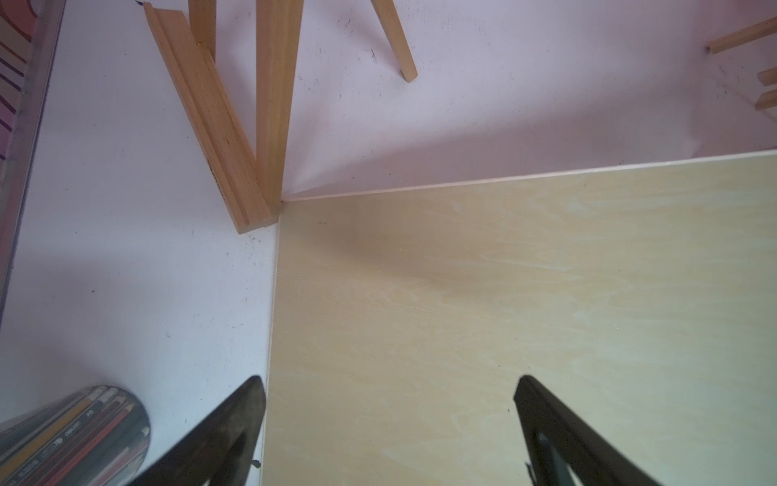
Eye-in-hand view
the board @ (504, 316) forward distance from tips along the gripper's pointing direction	8 centimeters.
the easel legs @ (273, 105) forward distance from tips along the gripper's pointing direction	10 centimeters.
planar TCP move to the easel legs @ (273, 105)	6 centimeters to the left, 8 centimeters up.
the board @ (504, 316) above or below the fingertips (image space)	Above.
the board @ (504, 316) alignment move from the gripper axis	8 centimeters to the right, 4 centimeters down.
